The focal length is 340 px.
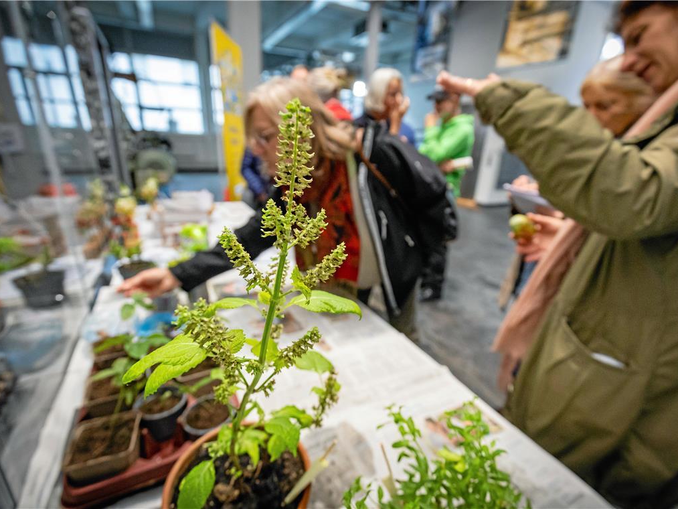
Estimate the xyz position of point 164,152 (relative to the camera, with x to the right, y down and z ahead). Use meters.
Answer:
(-1.86, -1.09, 3.60)

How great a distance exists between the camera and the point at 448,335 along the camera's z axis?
7.68 feet

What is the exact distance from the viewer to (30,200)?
49.4 inches

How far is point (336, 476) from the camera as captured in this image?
2.09 ft

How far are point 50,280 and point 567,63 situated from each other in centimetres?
645

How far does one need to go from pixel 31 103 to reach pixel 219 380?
1477 mm

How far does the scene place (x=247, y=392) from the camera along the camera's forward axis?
39 cm

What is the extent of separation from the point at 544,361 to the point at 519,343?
9.2 inches

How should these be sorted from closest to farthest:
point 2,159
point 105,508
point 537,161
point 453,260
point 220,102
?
point 105,508
point 537,161
point 2,159
point 220,102
point 453,260

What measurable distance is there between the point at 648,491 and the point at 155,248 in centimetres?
201

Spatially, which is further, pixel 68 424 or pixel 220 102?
pixel 220 102

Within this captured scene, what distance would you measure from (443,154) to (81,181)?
2445mm

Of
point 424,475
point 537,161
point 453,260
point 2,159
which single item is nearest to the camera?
point 424,475

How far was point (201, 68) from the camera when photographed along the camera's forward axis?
9.39 meters

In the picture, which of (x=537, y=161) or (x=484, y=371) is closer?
(x=537, y=161)

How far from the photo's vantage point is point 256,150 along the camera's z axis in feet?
3.51

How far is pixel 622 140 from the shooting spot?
79 centimetres

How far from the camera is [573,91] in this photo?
16.8 ft

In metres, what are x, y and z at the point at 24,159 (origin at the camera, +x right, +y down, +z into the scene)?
(-1.16, -0.35, 1.25)

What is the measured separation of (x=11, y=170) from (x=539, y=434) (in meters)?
1.80

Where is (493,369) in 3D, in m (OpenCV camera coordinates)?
(0.91, 0.68, 2.01)

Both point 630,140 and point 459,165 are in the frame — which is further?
point 459,165

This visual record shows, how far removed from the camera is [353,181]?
3.48 ft
